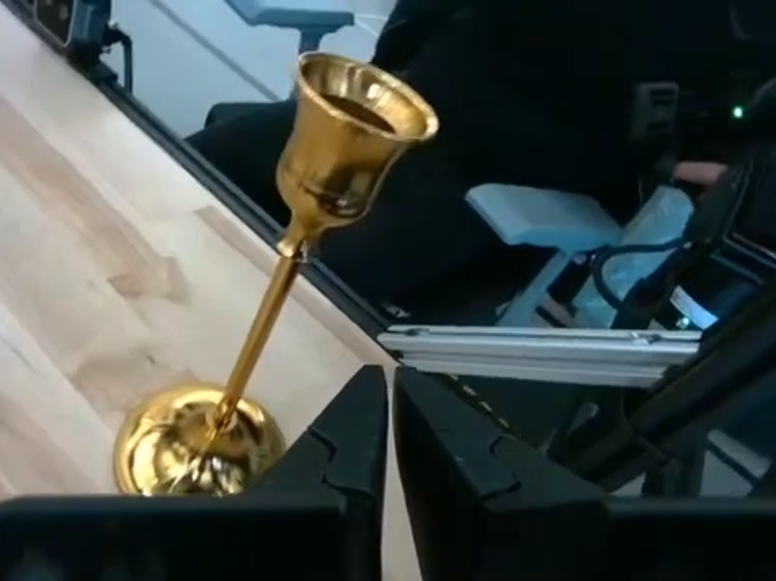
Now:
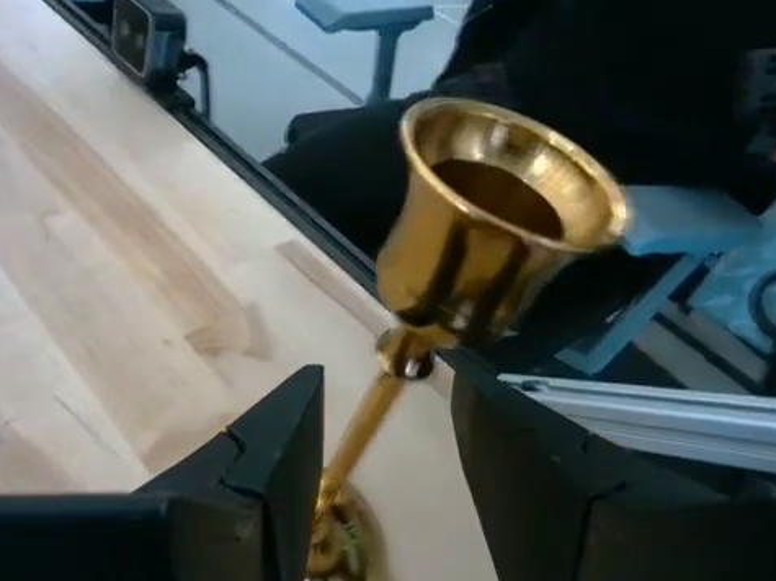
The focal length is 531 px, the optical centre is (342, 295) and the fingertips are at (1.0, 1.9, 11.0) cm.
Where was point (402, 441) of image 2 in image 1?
[300, 372]
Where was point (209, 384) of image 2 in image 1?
[131, 321]
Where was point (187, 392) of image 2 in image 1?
[109, 326]
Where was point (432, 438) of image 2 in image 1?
[325, 370]
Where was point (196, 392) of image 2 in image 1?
[118, 327]
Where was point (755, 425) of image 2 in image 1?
[577, 348]
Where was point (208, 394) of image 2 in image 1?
[129, 329]
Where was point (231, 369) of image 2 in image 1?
[151, 310]
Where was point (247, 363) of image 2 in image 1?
[166, 305]
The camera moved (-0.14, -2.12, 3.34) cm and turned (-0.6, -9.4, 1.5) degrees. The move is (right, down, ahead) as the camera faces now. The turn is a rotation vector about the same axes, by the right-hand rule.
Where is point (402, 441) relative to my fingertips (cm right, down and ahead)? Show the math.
Same point in image 1: (300, 372)
Lens distortion: small
With the camera's turn undone = (300, 372) rotated by (0.6, 9.4, -1.5) degrees = (389, 366)
Disparity in y = 366 - 441 = -75 px
Pixels from centre = 366 - 295 = 71 px
Depth = (focal length * move down - pixels from centre * move ahead) / disparity = (531 * (-2.12) - 71 * 3.34) / (-75) = (-1125.72 - 237.14) / (-75) = -1362.86 / (-75) = 18.2 cm
Right of the camera = (x - centre x) * depth / focal length = (402 - 342) * 18.2 / 531 = 2.1 cm
Down from the camera = (y - centre y) * depth / focal length = (441 - 295) * 18.2 / 531 = 5.0 cm
From the fingertips = (right, down, depth) - fingertips = (2.1, 5.0, 18.2) - (1.0, 1.9, 11.0) = (1.1, 3.1, 7.2) cm
Is that point where the fingertips would close? no
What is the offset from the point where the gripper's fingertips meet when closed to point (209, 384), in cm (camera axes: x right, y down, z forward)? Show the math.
Same point in image 1: (131, 321)
Lens distortion: small
With the camera's turn undone = (131, 321) rotated by (0.6, 9.4, -1.5) degrees = (227, 318)
Disparity in y = 318 - 384 = -66 px
Pixels from centre = 318 - 295 = 23 px
Depth = (focal length * move down - pixels from centre * move ahead) / disparity = (531 * (-2.12) - 23 * 3.34) / (-66) = (-1125.72 - 76.82) / (-66) = -1202.54 / (-66) = 18.2 cm
Right of the camera = (x - centre x) * depth / focal length = (209 - 342) * 18.2 / 531 = -4.6 cm
Down from the camera = (y - centre y) * depth / focal length = (384 - 295) * 18.2 / 531 = 3.1 cm
From the fingertips = (right, down, depth) - fingertips = (-4.6, 3.1, 18.2) - (1.0, 1.9, 11.0) = (-5.6, 1.2, 7.2) cm
Is that point where the fingertips would close? no
